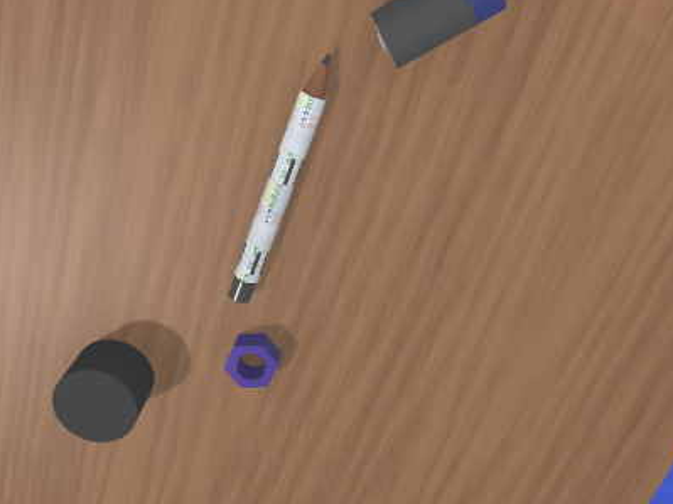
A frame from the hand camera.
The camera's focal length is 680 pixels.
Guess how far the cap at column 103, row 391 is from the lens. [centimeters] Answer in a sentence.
The estimated depth of the cap at column 103, row 391 from the camera is 34.5 cm.
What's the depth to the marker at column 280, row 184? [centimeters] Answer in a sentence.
The marker at column 280, row 184 is at a depth of 32.0 cm.
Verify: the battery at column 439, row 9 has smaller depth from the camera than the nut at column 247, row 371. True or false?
True
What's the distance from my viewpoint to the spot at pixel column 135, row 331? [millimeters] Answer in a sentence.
The depth of the spot at pixel column 135, row 331 is 368 mm.
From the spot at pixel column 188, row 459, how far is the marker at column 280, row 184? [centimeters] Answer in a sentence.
Between the spot at pixel column 188, row 459 and the marker at column 280, row 184, the distance is 18.5 cm.
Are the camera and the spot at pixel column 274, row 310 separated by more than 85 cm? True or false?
False
